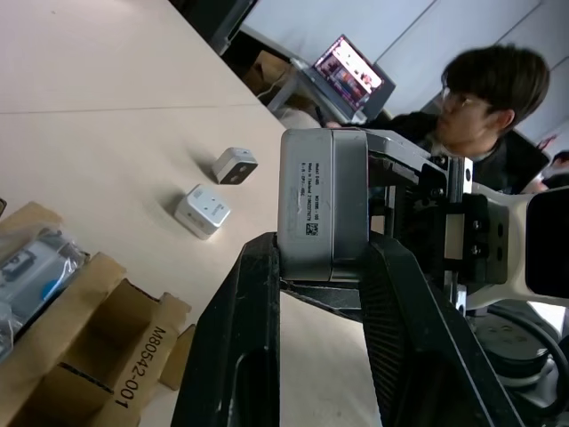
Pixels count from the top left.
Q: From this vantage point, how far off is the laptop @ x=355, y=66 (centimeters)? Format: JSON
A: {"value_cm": 147.7}
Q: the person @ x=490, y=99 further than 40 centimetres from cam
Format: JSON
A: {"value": true}
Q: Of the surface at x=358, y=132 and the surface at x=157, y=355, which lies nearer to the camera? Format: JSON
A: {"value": "surface at x=358, y=132"}
